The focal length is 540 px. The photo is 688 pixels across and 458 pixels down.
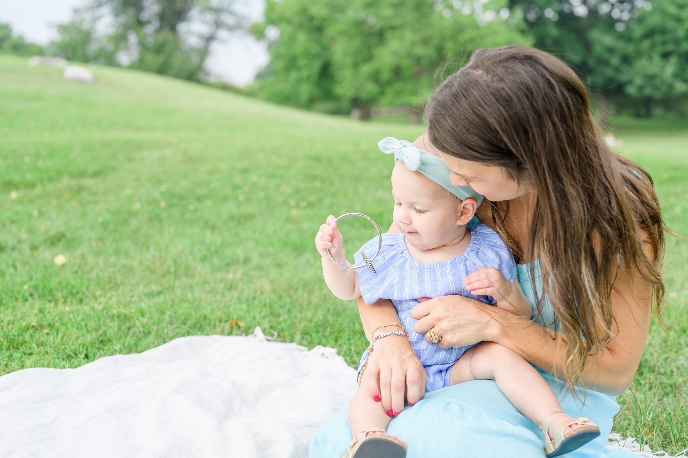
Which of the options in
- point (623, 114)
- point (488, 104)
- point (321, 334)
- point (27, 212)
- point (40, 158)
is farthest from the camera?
point (623, 114)

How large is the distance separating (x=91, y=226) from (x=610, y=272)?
4.43 metres

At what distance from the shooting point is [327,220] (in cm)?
193

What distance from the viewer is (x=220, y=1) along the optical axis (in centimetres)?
3925

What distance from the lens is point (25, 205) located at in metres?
5.23

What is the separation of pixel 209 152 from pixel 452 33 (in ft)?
71.2

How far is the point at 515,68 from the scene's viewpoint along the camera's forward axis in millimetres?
1485

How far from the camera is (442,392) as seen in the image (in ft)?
5.76

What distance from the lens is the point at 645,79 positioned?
26875mm

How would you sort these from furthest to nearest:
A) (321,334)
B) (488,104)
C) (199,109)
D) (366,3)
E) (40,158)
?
(366,3) → (199,109) → (40,158) → (321,334) → (488,104)

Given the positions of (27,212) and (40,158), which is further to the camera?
(40,158)

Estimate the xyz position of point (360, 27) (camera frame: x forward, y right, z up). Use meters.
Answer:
(28.83, 0.90, 10.80)

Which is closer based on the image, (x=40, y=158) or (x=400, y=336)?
(x=400, y=336)

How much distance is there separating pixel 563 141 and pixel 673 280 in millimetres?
3180

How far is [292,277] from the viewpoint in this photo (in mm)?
3969

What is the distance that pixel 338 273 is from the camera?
6.48 feet

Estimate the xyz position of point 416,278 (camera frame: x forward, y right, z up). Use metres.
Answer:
(1.91, 0.26, -0.18)

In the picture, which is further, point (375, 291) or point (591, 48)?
point (591, 48)

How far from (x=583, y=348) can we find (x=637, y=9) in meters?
32.7

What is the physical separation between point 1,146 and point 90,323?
5.07 metres

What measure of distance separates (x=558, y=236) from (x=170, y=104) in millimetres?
15244

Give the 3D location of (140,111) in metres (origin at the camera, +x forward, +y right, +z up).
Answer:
(12.27, -4.66, 2.67)

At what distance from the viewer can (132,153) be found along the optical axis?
7.28m
